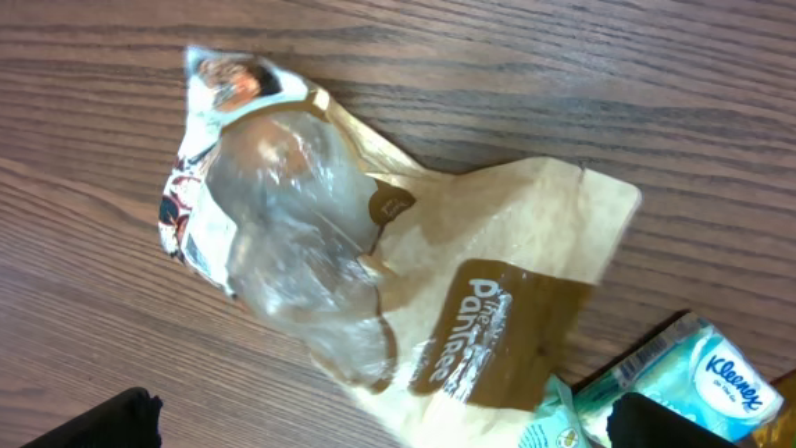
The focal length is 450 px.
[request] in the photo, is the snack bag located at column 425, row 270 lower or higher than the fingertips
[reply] higher
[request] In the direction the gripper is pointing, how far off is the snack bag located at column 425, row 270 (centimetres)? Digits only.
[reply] 8.8
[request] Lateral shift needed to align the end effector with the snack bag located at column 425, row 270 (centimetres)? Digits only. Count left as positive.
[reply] -1.1
